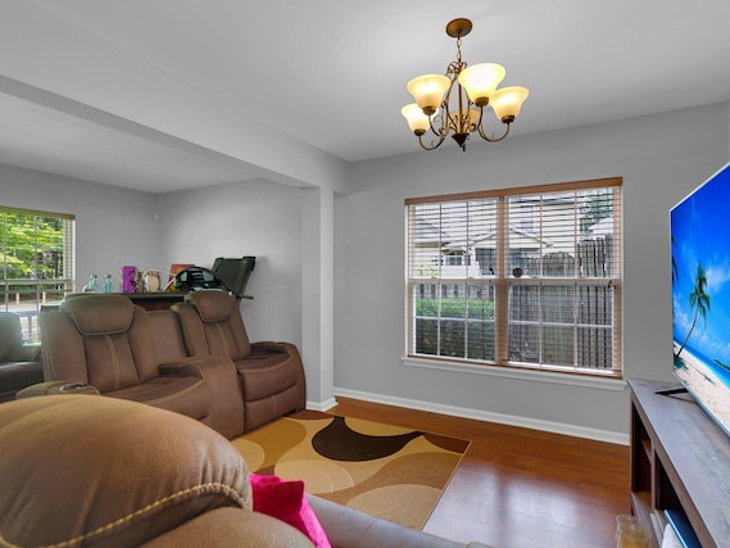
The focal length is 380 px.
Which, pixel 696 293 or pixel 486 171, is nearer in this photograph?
pixel 696 293

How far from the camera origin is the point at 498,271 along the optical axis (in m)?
3.41

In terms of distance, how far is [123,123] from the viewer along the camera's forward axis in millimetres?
2234

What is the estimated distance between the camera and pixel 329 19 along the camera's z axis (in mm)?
1872

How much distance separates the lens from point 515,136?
3.29 m

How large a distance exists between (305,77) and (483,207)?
6.33 feet

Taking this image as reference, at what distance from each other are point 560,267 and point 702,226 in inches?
69.0

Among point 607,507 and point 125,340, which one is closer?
point 607,507

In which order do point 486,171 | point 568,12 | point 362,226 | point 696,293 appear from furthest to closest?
point 362,226 → point 486,171 → point 568,12 → point 696,293

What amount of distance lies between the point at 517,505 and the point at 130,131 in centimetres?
319

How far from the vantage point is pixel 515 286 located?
3.35m

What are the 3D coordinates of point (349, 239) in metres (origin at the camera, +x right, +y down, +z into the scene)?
(-0.16, -0.38, 4.15)

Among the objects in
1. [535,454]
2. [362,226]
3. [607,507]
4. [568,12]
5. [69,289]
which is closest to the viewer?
[568,12]

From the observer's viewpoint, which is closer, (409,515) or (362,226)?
(409,515)

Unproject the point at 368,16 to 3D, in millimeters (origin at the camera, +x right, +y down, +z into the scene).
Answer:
(21, -1243, 1828)

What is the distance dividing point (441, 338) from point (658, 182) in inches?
86.1

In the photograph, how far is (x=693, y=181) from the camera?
268cm

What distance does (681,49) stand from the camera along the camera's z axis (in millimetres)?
2015

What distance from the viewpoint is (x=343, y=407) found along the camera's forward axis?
3.86 meters

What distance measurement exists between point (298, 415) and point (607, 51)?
364 centimetres

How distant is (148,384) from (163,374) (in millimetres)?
224

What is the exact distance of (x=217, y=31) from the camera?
1984 mm

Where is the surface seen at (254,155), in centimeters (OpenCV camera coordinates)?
(-87, -94, 304)
